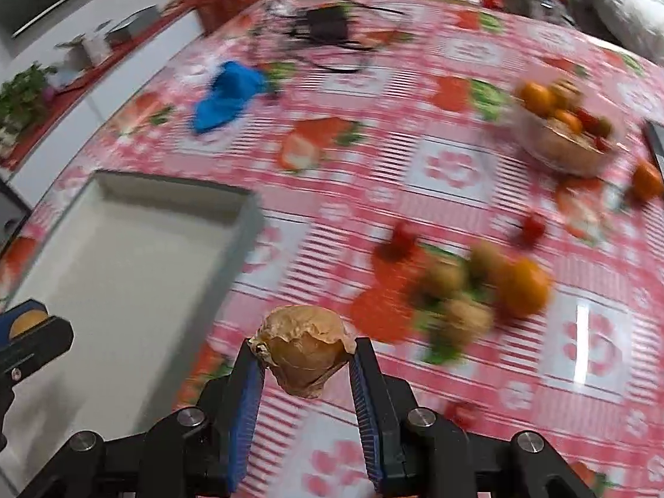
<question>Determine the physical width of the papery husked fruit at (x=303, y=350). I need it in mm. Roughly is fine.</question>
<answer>It measures about 29 millimetres.</answer>
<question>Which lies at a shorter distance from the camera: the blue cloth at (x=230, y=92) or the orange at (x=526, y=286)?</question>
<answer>Looks like the orange.</answer>
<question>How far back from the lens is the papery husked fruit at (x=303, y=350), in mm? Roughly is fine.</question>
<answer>It's about 108 millimetres away.</answer>
